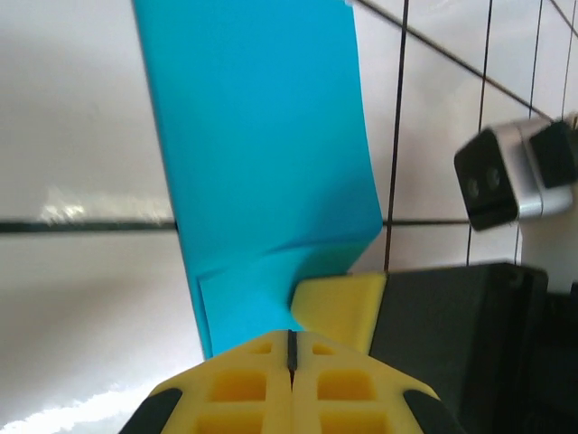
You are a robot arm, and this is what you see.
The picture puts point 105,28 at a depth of 95 millimeters.
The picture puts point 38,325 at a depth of 92 millimeters.
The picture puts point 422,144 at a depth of 202 millimeters.
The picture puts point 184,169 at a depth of 113 millimeters.
